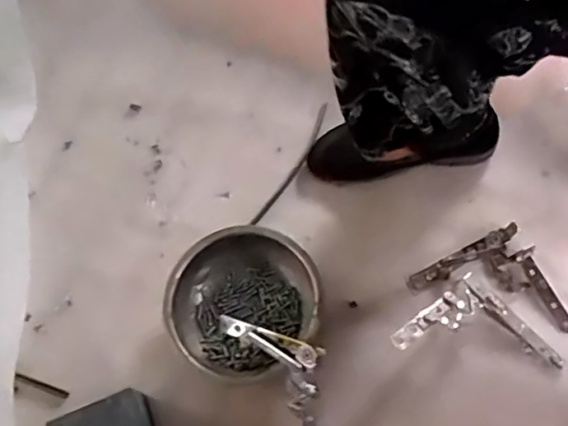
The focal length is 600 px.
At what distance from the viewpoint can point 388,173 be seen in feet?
2.67

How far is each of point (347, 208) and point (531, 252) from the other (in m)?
0.24

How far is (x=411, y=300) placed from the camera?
0.73 m

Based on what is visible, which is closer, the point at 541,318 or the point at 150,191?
the point at 541,318

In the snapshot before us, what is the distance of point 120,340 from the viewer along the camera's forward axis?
0.73 m

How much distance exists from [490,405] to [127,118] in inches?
25.02

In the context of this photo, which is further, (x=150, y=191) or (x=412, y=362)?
(x=150, y=191)

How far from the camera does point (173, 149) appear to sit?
877 millimetres

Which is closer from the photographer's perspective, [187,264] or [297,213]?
[187,264]

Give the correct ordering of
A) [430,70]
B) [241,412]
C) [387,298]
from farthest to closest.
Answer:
[387,298], [241,412], [430,70]

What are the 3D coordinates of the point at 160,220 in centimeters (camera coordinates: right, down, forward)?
(-17.0, 1.1, 81.8)

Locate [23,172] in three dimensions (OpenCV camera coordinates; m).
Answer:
(-0.371, -0.058, 0.850)

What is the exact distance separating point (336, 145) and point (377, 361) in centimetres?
29.3

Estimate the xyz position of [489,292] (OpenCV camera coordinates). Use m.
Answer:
(0.248, 0.096, 0.721)

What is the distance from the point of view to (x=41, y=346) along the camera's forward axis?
74.5 cm

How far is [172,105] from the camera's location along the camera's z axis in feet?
3.01

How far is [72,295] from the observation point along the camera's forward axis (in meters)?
0.77

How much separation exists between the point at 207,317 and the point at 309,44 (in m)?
0.47

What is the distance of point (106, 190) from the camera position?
2.793 ft

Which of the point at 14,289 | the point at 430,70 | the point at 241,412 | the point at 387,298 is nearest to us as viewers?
the point at 430,70

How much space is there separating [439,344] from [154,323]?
34.2 centimetres

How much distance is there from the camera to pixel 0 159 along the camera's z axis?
32.98 inches

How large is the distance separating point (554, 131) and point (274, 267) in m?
0.44
